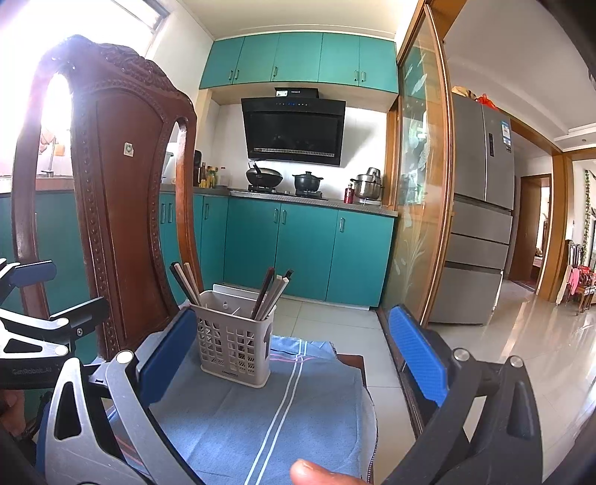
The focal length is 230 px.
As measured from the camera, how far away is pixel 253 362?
34.5 centimetres

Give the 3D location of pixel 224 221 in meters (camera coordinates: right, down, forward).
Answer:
(-0.541, -0.158, 1.685)

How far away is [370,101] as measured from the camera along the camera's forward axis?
1724mm

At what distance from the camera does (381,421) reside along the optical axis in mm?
658

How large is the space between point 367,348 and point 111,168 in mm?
1377

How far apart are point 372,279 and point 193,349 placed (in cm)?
146.3

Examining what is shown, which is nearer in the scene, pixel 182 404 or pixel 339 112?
pixel 182 404

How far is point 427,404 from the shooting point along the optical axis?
27.15 inches

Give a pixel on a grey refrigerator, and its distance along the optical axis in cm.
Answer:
[480,209], 126.4 cm

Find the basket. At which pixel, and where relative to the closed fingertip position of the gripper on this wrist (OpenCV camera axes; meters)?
(233, 345), offset (-0.105, 0.137, 0.220)

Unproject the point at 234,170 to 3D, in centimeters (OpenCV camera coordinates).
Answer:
(-60.8, -71.6, 215.4)

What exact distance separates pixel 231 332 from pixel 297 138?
6.191 ft

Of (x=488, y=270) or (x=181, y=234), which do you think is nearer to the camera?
(x=181, y=234)

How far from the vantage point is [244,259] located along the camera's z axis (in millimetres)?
1760

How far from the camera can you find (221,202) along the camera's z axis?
159.3 centimetres

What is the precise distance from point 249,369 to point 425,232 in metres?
1.038

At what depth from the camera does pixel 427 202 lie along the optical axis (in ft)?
3.410

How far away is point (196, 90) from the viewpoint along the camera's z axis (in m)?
1.648

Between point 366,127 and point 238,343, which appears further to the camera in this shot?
point 366,127
